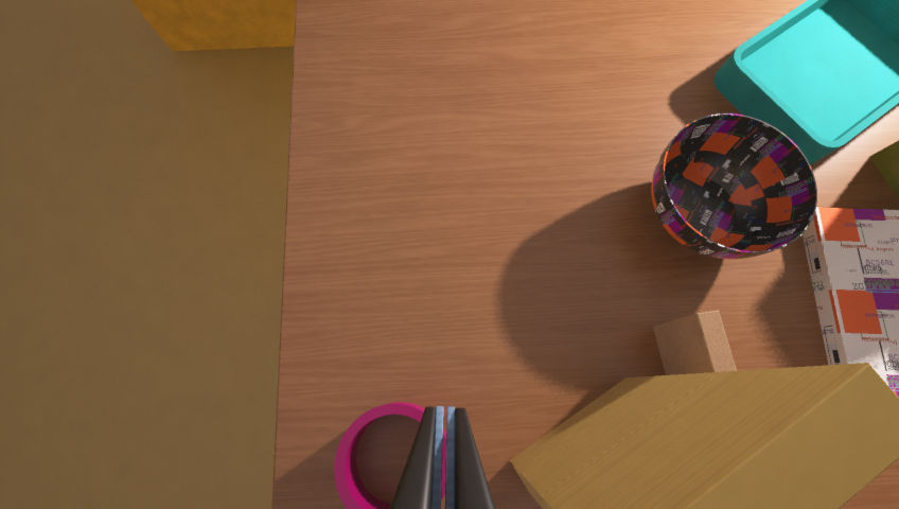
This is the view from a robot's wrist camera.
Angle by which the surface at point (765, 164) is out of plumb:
20°
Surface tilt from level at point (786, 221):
75°
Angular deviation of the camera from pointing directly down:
16°
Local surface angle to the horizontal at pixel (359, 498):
89°
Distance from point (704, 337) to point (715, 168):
21cm
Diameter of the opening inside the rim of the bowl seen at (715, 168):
13cm
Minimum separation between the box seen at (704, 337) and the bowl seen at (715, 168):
6cm
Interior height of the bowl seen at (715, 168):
7cm
